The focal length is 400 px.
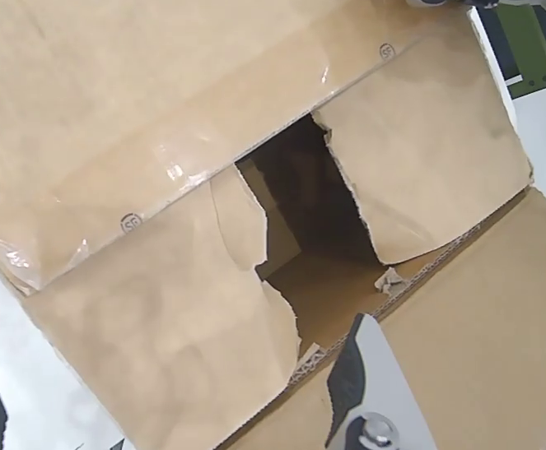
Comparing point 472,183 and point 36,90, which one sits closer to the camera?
point 36,90

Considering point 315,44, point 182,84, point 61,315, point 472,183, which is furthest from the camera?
point 472,183

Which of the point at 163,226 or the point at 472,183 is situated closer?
the point at 163,226

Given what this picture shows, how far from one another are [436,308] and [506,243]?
0.067 m

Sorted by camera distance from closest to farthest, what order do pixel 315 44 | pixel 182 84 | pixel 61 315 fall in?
1. pixel 61 315
2. pixel 182 84
3. pixel 315 44

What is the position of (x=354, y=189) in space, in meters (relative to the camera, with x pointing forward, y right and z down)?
(0.242, 0.043, -0.018)

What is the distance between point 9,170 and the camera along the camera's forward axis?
0.494 ft

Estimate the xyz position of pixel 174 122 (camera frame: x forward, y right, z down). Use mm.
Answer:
(191, -46, -49)

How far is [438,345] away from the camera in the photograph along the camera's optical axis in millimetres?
239

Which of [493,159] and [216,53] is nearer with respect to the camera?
[216,53]

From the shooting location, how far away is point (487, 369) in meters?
0.244

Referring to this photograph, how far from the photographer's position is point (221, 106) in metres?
0.204

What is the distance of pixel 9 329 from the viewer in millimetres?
272

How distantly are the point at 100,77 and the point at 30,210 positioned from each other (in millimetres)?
68

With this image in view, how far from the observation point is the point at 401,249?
253 mm

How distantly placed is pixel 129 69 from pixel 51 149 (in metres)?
0.052

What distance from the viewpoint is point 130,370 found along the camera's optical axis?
0.167m

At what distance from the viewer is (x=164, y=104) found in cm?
19.0

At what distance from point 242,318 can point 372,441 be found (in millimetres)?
118

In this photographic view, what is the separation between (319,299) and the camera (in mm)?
285

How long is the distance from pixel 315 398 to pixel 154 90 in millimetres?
177

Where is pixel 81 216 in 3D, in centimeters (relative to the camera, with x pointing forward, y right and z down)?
(16.4, -8.3, -0.6)

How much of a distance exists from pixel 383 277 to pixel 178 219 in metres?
0.137
